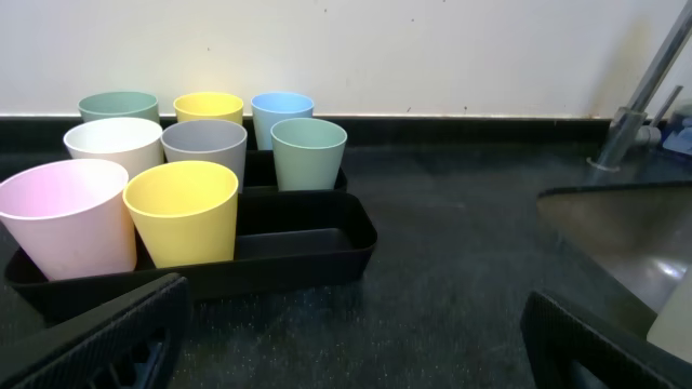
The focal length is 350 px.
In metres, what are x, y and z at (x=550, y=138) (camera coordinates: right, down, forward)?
(0.391, -0.104, 0.640)

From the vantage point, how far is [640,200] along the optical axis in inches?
20.42

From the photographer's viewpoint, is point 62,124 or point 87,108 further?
point 62,124

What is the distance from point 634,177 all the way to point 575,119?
5.53 inches

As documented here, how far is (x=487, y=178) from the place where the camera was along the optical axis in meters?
0.527

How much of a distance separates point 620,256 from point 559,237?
0.209ft

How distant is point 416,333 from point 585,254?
0.797 feet

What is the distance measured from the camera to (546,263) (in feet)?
1.190

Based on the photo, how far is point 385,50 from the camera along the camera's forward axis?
0.490 metres

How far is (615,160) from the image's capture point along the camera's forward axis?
1.808ft

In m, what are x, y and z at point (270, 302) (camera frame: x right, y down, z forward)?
(-0.055, 0.086, 0.284)

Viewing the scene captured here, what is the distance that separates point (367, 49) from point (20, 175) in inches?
15.81

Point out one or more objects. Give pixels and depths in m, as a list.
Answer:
- cup tray [315, 254]: 0.274 m
- back wall [454, 54]: 0.522 m

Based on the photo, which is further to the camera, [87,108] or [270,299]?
[87,108]

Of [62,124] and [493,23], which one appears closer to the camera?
[62,124]

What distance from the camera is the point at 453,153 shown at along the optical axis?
1.958ft

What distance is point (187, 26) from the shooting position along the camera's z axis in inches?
16.09

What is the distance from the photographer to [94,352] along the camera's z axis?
0.206ft
